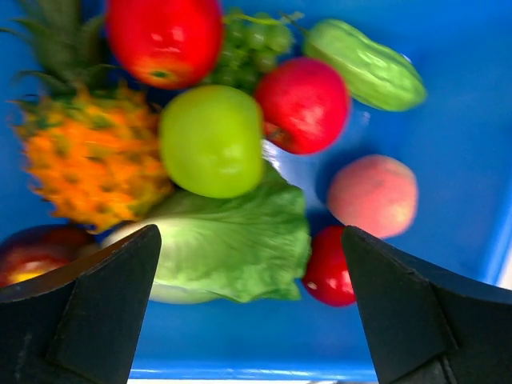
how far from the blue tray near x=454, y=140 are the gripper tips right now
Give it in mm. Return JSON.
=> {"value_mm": 221}
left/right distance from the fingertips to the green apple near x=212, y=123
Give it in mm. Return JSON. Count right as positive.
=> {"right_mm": -27}
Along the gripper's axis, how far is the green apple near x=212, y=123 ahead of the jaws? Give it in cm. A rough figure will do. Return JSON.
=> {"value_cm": 8}
